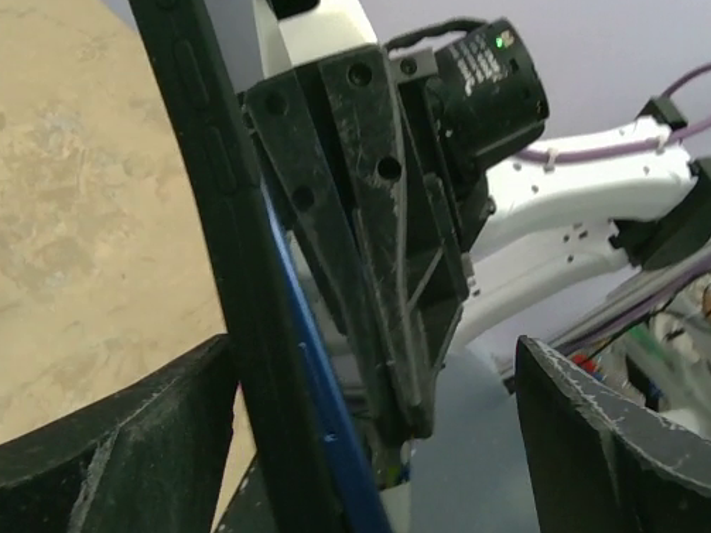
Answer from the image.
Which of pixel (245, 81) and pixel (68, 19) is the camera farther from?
pixel (68, 19)

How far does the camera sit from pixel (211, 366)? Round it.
about 0.13 m

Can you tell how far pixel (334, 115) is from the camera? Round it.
about 0.19 m

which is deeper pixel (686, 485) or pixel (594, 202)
pixel (594, 202)

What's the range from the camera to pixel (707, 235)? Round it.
about 0.45 m

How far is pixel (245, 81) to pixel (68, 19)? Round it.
about 0.64 m

